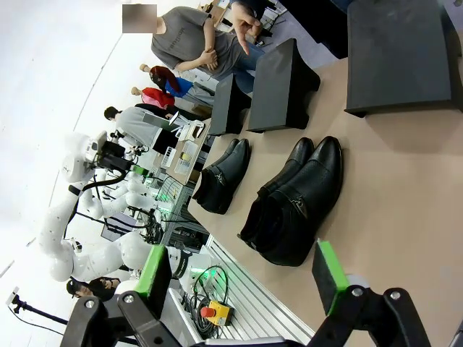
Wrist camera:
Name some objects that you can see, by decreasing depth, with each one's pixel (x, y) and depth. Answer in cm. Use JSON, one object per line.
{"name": "black box", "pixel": [229, 101], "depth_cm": 99.5}
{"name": "black leather shoe", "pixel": [199, 196], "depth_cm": 89.9}
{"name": "black leather shoe", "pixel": [223, 178], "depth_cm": 84.9}
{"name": "yellow emergency stop box", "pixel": [223, 313], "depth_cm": 83.4}
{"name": "black box", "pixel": [283, 82], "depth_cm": 64.2}
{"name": "black leather shoe", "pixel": [299, 155], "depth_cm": 55.6}
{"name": "black leather shoe", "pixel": [296, 210], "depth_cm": 44.9}
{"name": "black box", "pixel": [402, 53], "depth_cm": 31.8}

